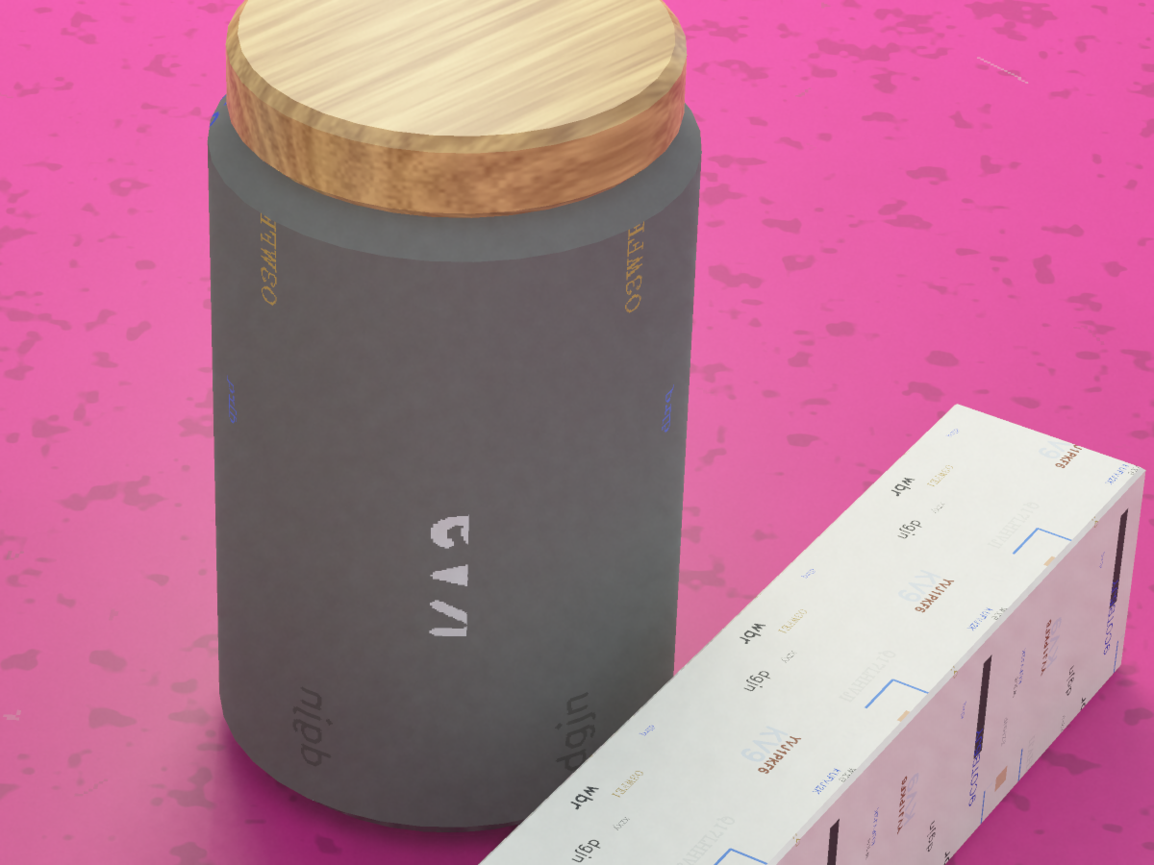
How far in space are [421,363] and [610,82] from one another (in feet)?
0.180

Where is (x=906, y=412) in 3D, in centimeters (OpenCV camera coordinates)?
(6.8, -0.4, 84.5)

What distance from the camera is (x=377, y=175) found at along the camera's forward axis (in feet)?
2.135

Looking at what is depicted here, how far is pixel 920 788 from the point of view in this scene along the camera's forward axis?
69.6 cm

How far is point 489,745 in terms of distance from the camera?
27.85 inches

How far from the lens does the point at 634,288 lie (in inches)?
26.43

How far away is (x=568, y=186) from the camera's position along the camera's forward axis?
0.655m

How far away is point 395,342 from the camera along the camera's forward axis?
66.3cm

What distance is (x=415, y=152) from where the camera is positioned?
25.46 inches

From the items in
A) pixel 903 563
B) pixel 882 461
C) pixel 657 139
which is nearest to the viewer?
pixel 657 139

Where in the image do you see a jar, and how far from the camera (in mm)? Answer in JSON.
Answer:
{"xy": [448, 391], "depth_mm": 667}

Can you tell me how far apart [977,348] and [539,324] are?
0.223m

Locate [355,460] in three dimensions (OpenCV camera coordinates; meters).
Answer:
(-0.037, 0.005, 0.678)

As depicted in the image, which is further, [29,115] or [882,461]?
[29,115]

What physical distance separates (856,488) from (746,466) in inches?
0.90

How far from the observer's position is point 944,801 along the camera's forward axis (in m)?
0.709

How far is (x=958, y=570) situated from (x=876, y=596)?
1.7 centimetres
